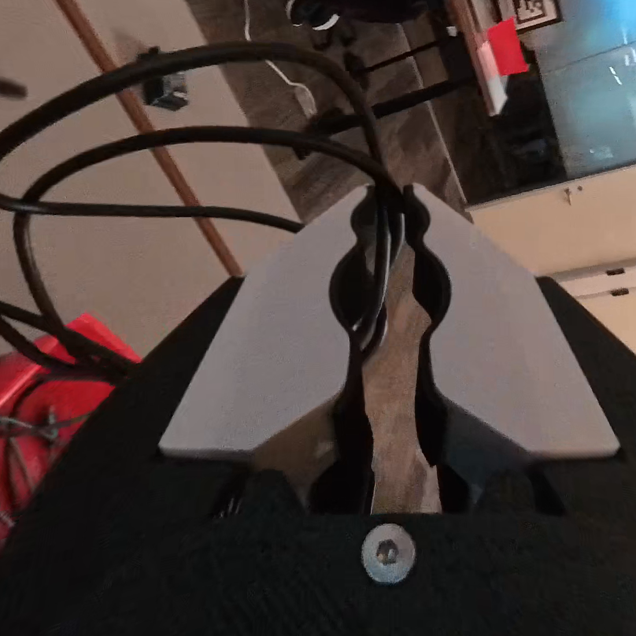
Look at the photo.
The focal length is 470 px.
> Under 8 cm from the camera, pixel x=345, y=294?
No
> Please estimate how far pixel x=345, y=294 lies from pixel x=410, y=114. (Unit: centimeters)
It comes to 356 cm.
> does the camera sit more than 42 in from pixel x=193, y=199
No
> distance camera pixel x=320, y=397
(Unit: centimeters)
8 cm or so.
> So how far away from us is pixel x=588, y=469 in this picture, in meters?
0.06 m, roughly.
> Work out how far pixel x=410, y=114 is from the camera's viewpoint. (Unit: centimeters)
It's roughly 323 cm from the lens.
